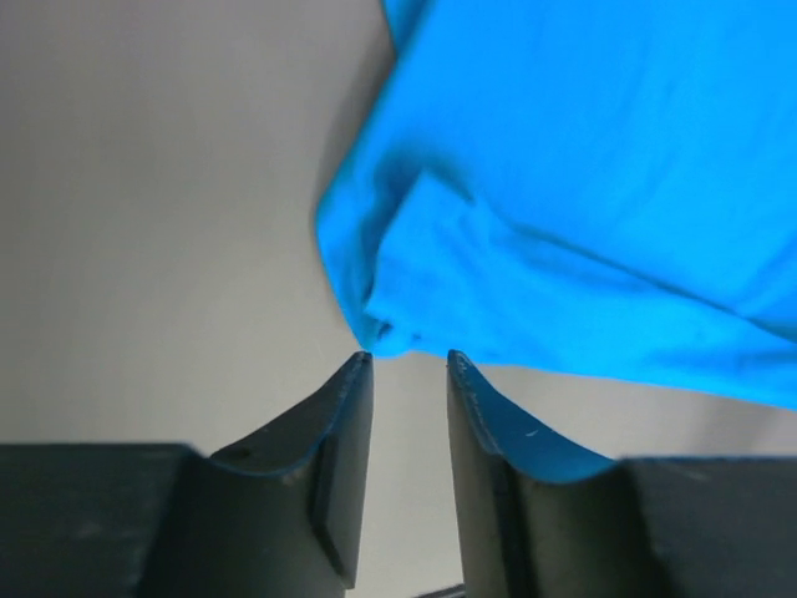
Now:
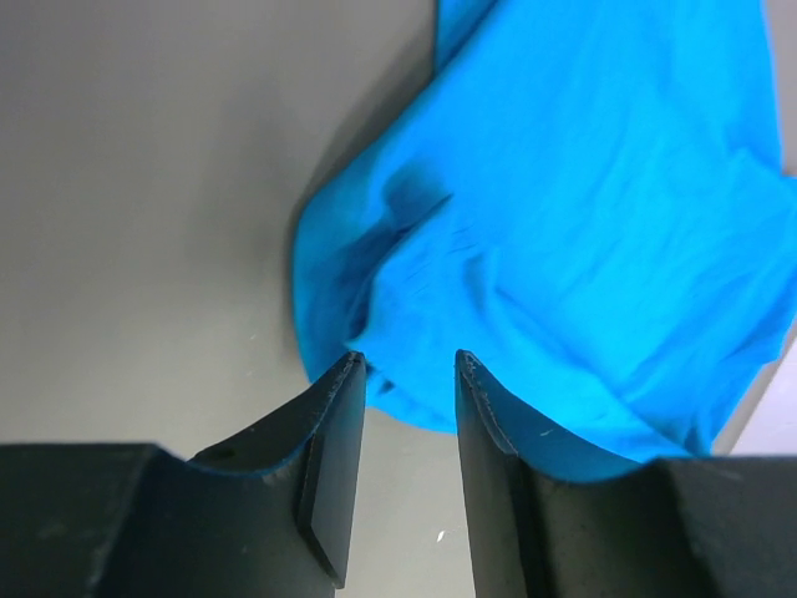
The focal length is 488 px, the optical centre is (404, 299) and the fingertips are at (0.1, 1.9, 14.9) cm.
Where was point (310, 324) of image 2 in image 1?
[347, 293]
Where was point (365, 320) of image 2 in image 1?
[371, 291]
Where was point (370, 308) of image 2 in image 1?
[375, 280]
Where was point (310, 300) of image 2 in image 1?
[342, 275]
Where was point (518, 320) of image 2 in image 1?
[557, 256]
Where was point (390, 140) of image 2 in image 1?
[366, 134]
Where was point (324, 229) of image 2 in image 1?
[332, 220]
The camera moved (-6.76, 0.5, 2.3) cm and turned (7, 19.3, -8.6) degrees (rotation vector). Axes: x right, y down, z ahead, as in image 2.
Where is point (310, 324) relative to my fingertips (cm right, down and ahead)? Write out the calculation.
Same point in image 1: (347, 293)
Lens distortion: small
With the camera's turn undone = (347, 293) rotated by (-7, -19.3, 8.6) degrees = (163, 333)
Parallax in x = 163 - 310 = -147 px
Pixels from centre = 163 - 404 = -241 px
Depth = (focal length × move right - pixels from centre × move ahead) / parallax = (488 × (-6.76) - (-241) × 2.3) / (-147) = (-3298.88 - (-554.3)) / (-147) = -2744.58 / (-147) = 18.7 cm
Right of the camera = (x - centre x) × depth / focal length = (310 - 404) × 18.7 / 488 = -3.6 cm
Down from the camera = (y - centre y) × depth / focal length = (324 - 299) × 18.7 / 488 = 1.0 cm
From the fingertips = (right, down, depth) - fingertips = (-3.6, 1.0, 18.7) - (0.1, 1.9, 14.9) = (-3.7, -0.9, 3.8) cm
Between the fingers? no
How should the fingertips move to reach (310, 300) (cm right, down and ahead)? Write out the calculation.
Same point in image 1: (342, 275)
Lens distortion: small
With the camera's turn undone = (342, 275) rotated by (-7, -19.3, 8.6) degrees = (161, 312)
Parallax in x = 161 - 310 = -149 px
Pixels from centre = 161 - 404 = -243 px
Depth = (focal length × move right - pixels from centre × move ahead) / parallax = (488 × (-6.76) - (-243) × 2.3) / (-149) = (-3298.88 - (-558.9)) / (-149) = -2739.98 / (-149) = 18.4 cm
Right of the camera = (x - centre x) × depth / focal length = (310 - 404) × 18.4 / 488 = -3.5 cm
Down from the camera = (y - centre y) × depth / focal length = (300 - 299) × 18.4 / 488 = 0.0 cm
From the fingertips = (right, down, depth) - fingertips = (-3.5, 0.0, 18.4) - (0.1, 1.9, 14.9) = (-3.6, -1.9, 3.5) cm
Between the fingers? no
